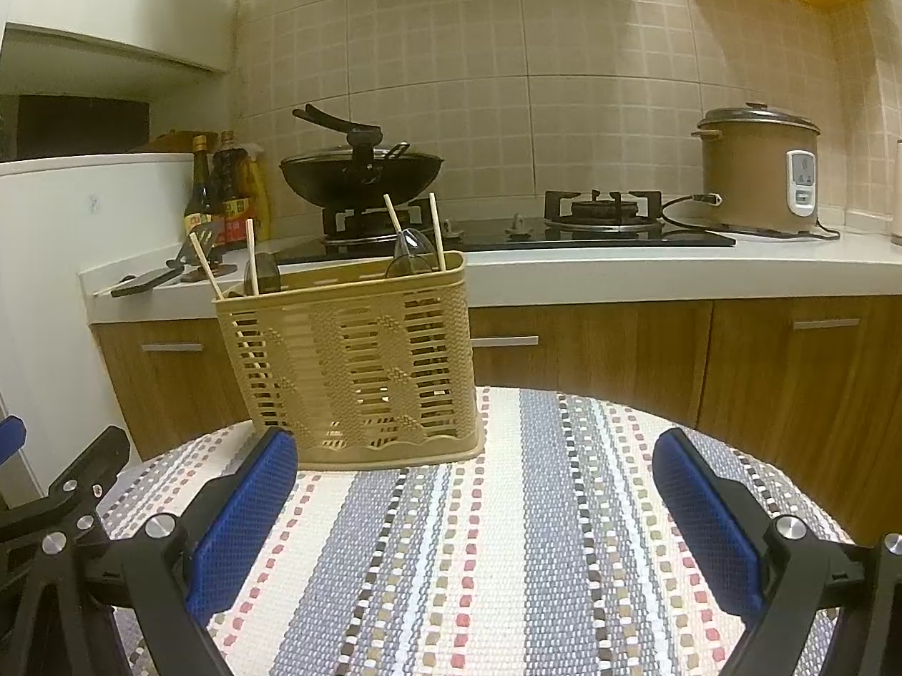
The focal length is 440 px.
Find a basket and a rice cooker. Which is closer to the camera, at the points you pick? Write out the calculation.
Basket: pixel (358, 361), depth ≈ 29.2 cm
Rice cooker: pixel (760, 152), depth ≈ 64.2 cm
Depths: 29.2 < 64.2
Closer: basket
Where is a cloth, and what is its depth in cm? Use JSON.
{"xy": [509, 613], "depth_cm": 18.9}
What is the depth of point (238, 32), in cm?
93.0
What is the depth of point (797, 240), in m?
0.606
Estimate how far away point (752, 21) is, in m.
0.829
